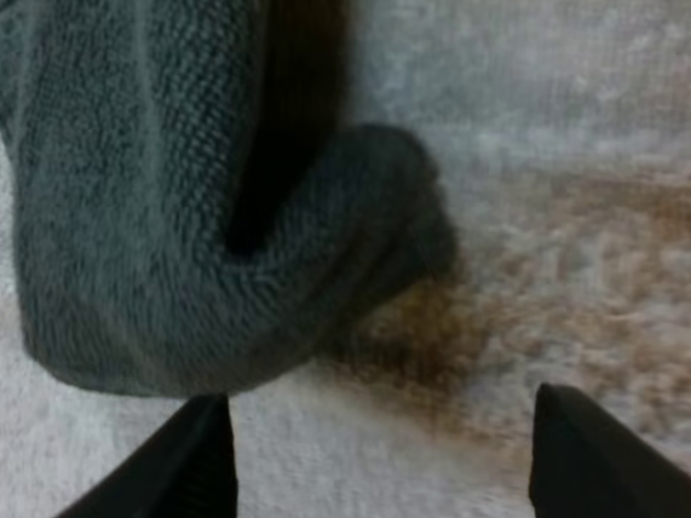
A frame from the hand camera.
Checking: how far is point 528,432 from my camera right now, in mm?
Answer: Roughly 201 mm from the viewpoint.
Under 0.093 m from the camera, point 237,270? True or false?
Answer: False
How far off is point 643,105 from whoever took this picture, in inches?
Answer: Close to 7.0 in.
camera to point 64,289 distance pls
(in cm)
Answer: Estimated at 17.1 cm.
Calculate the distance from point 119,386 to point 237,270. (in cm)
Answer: Estimated: 5.8 cm.
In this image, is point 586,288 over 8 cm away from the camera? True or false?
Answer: True
